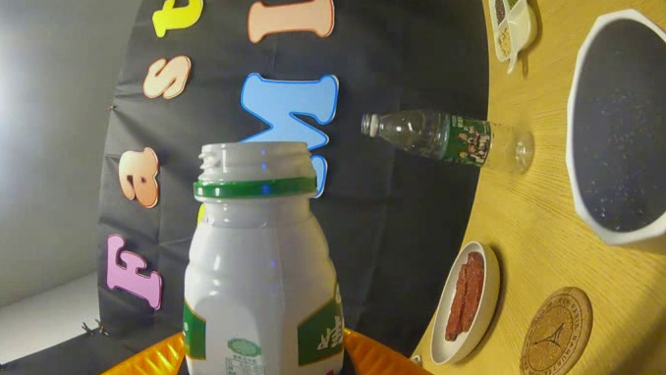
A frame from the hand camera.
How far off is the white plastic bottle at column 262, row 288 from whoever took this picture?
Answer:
Around 8.3 centimetres.
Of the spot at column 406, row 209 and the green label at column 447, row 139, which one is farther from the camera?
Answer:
The spot at column 406, row 209.
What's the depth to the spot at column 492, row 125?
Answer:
Approximately 36.3 centimetres.
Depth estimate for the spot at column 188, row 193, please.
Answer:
Depth: 92.7 centimetres.
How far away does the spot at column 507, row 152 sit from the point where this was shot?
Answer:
34.8 centimetres.
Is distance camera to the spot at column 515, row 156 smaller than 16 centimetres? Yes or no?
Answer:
No.
